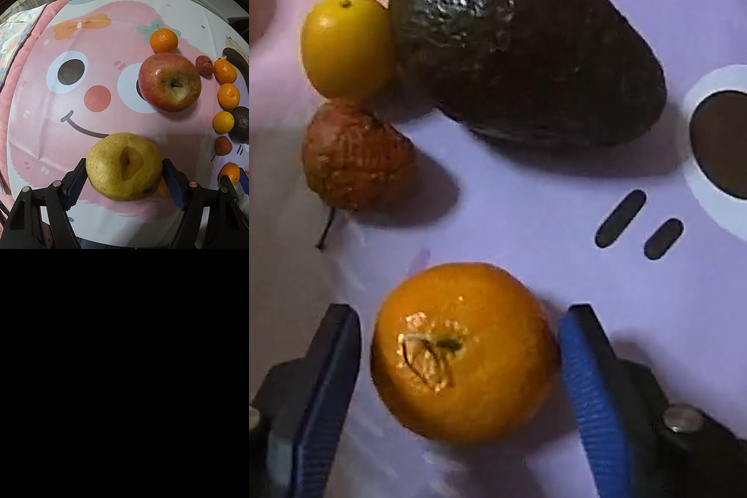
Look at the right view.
the mandarin located at (464, 350) aperture needed (inches): 1.6
the yellow-orange round fruit located at (348, 45) vs the mandarin located at (464, 350) farther: yellow-orange round fruit
d(the mandarin located at (464, 350), the dark avocado located at (527, 43)) (inches): 2.9
